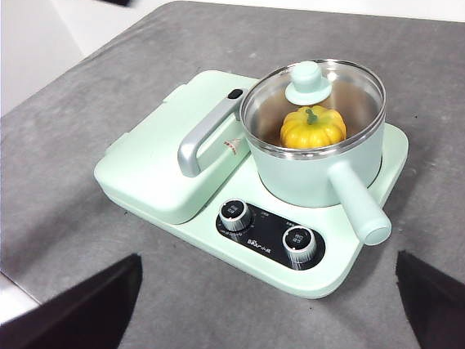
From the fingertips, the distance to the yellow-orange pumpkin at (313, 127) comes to 0.324 metres.
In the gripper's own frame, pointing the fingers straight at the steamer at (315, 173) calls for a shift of 0.047 metres right and 0.061 metres down.
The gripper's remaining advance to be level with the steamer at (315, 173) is 0.245 metres.
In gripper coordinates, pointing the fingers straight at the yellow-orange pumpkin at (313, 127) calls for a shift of 0.053 metres right and 0.031 metres down.
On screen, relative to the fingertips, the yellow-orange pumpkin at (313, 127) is higher.
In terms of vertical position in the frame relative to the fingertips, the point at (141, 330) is further down.
